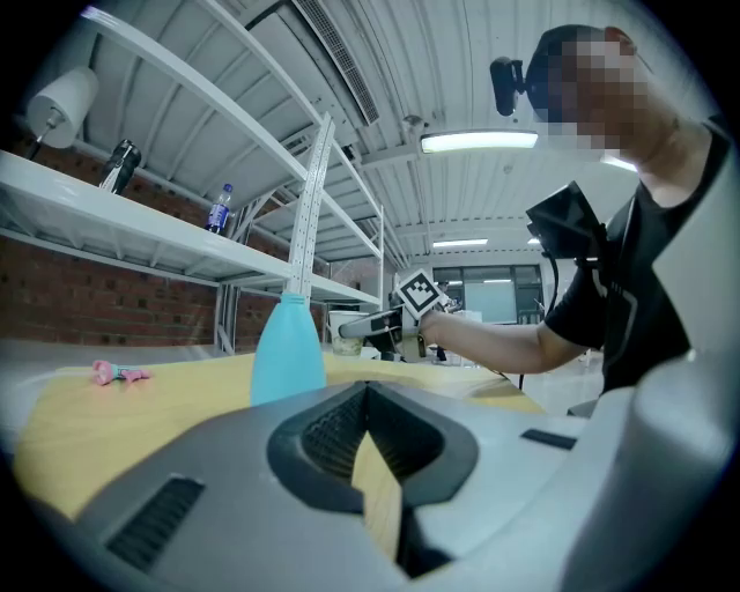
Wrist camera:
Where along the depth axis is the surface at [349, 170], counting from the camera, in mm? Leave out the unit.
1014
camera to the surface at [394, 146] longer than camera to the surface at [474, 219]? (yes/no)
No
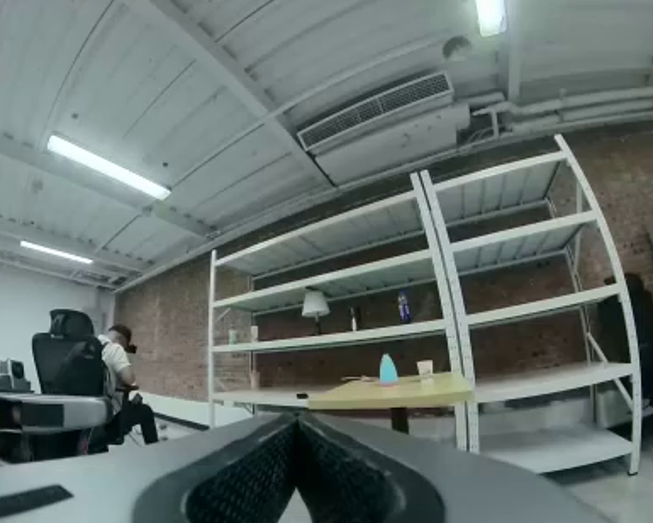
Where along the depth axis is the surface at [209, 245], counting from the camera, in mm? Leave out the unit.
3425
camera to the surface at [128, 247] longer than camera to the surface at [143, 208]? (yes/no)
Yes
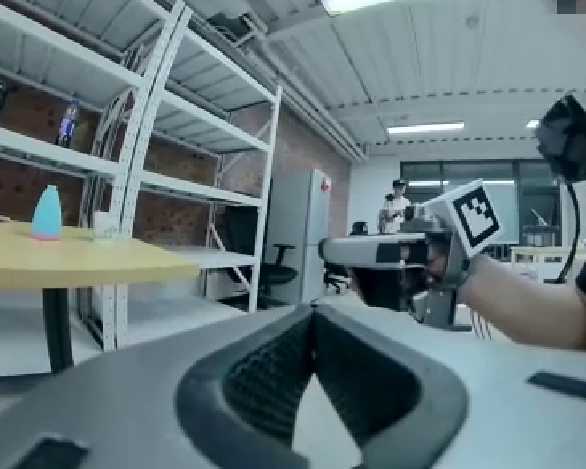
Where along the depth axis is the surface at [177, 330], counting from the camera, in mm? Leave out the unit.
1346
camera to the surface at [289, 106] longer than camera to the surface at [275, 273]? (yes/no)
Yes
